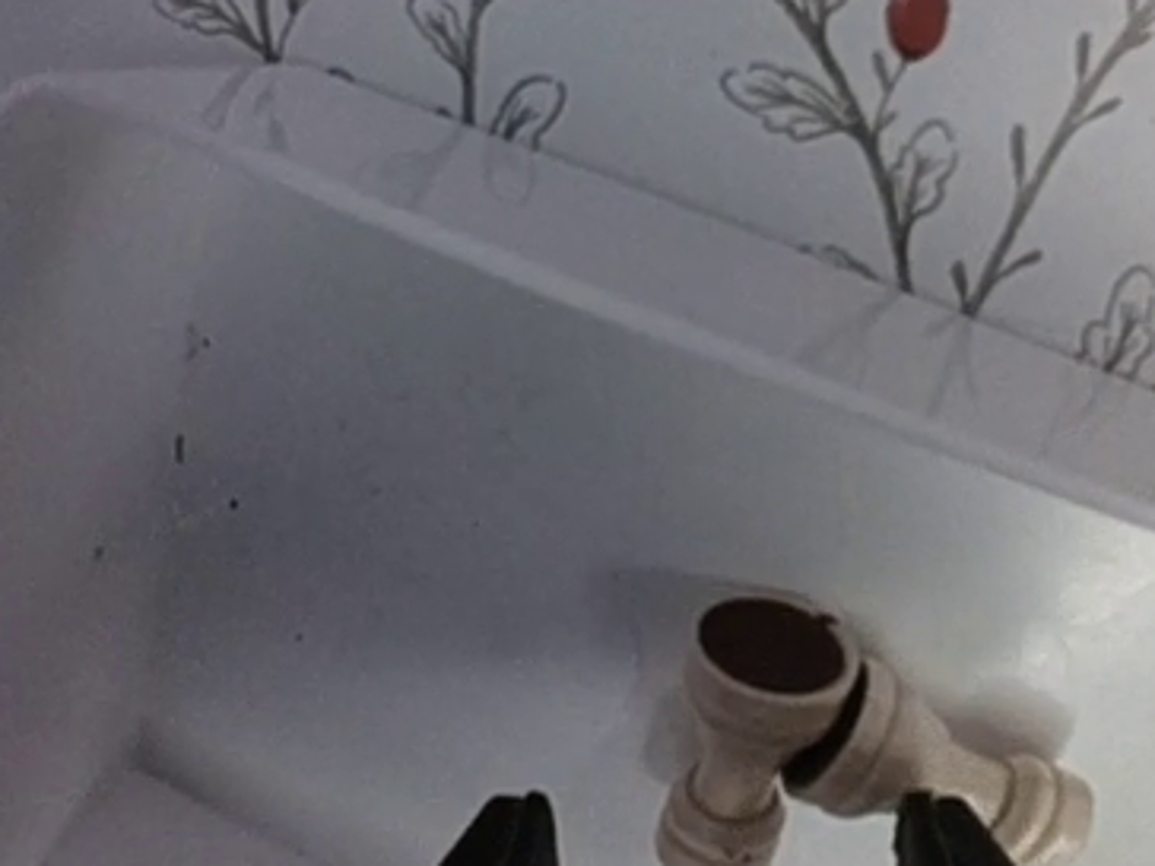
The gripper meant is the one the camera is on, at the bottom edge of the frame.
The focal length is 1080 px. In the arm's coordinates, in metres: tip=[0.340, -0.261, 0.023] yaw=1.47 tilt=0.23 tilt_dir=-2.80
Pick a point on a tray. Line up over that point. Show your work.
Tray: pixel (318, 467)
Going straight down, the gripper lands at: (735, 794)
Gap right in the image ≈ -0.046 m
Gap up in the image ≈ 0.029 m
Image right, in the arm's axes = (cos(yaw), sin(yaw)) = (cos(1.47), sin(1.47)) = (0.101, 0.995)
Image up, in the arm's axes = (-sin(yaw), cos(yaw)) = (-0.995, 0.101)
Move = gap right × image right + gap up × image up = -0.046 × (0.101, 0.995) + 0.029 × (-0.995, 0.101) = (-0.034, -0.043) m
New position = tip + move = (0.340, -0.261) + (-0.034, -0.043) = (0.306, -0.304) m
Length of the move = √((-0.034)² + (-0.043)²) = 0.055 m
Already lined up (within 0.02 m)? 0.055 ≥ 0.02, so no
